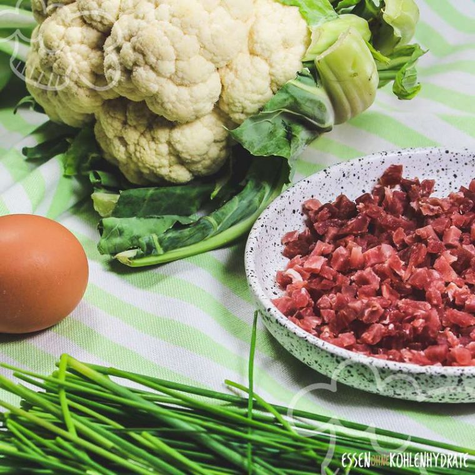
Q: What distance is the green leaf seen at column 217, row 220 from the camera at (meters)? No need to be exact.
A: 0.50 meters
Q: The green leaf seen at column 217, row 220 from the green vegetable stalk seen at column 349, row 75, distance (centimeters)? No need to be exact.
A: 9 centimeters
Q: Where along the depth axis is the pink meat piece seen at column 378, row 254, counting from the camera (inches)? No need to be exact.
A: 18 inches
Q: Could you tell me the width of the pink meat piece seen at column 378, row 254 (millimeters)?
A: 7 millimeters
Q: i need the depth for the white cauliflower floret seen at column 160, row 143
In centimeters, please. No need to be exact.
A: 51 centimeters
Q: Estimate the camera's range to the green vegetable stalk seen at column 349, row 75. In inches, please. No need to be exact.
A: 19 inches
